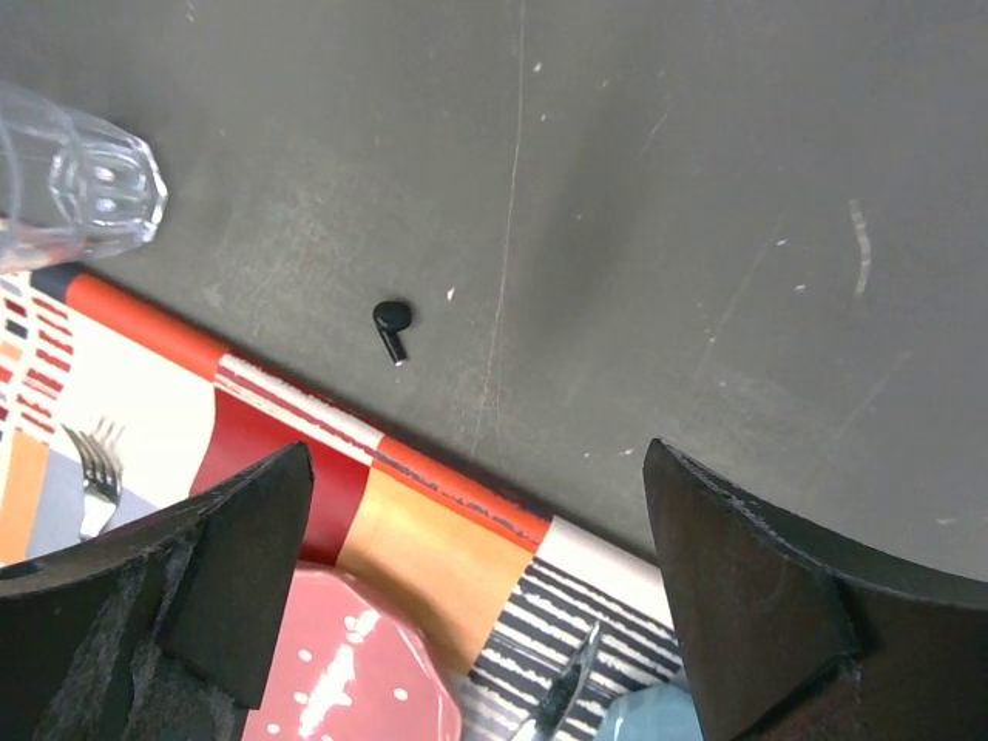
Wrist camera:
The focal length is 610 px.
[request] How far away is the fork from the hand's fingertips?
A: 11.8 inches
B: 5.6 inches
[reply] A
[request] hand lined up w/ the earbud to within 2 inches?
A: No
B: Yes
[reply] A
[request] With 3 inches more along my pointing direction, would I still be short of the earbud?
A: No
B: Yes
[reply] B
